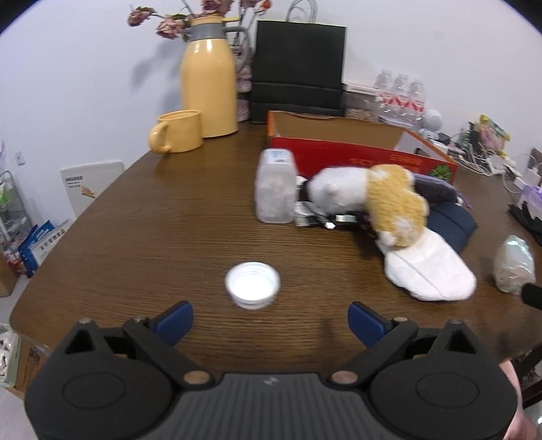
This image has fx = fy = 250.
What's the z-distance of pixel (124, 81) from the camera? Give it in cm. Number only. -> 65.9
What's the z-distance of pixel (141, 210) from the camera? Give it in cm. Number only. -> 30.5
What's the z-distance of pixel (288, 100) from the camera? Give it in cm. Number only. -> 63.0
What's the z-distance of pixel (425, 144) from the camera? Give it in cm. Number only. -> 42.7
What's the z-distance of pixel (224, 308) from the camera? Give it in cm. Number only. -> 19.7
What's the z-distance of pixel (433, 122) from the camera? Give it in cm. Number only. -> 65.2
